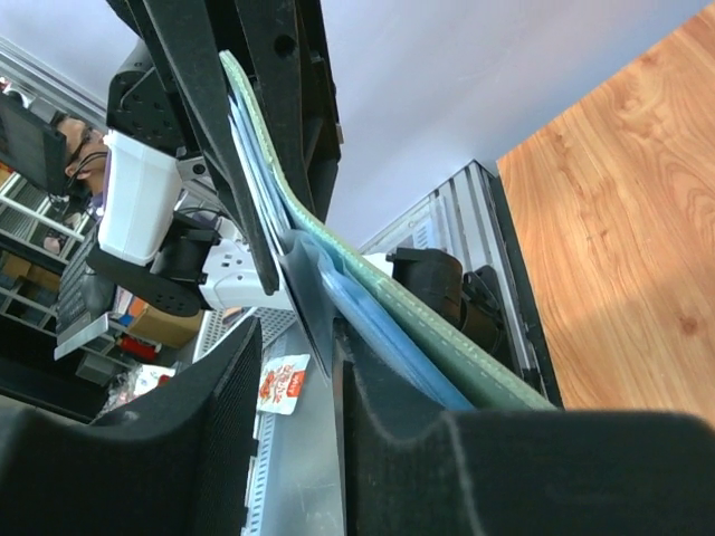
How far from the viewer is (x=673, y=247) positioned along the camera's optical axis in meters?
0.442

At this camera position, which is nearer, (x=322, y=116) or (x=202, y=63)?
(x=202, y=63)

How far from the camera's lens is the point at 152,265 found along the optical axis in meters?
0.454

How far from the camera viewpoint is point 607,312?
1.503ft

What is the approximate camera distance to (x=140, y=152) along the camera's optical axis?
332 mm

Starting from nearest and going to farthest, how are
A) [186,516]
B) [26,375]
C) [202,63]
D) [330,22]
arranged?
[186,516]
[202,63]
[330,22]
[26,375]

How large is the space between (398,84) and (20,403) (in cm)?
406.2

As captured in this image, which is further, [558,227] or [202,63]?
[558,227]

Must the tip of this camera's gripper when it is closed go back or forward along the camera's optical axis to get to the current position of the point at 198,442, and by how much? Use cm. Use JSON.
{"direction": "back", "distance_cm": 8.0}

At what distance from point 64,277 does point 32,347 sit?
12.829 ft

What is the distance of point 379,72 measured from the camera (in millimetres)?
638

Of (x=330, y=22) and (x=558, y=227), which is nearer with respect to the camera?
(x=558, y=227)

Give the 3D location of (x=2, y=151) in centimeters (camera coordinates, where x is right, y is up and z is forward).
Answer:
(-54.5, 18.0, 68.9)

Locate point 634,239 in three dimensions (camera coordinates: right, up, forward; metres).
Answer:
(0.260, 0.027, 0.474)

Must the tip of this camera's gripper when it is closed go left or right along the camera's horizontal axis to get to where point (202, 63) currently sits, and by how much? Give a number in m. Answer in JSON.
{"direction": "left", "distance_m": 0.036}

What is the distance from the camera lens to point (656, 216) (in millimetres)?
468

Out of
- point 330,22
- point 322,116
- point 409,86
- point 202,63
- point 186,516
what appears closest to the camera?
point 186,516

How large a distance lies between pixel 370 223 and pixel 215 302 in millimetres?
411

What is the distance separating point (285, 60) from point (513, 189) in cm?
52.5

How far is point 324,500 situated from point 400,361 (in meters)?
0.585

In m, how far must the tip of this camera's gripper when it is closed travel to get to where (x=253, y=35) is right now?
0.102

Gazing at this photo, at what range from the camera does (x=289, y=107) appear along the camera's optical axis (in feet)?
0.552

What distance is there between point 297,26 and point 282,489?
67.9cm

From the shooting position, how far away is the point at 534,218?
0.587 metres

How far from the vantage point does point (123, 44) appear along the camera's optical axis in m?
0.608

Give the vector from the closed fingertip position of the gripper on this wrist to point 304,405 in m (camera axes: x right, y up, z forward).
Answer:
(-0.068, -0.202, 0.619)

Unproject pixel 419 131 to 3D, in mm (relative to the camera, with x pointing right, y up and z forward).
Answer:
(88, 197, 702)
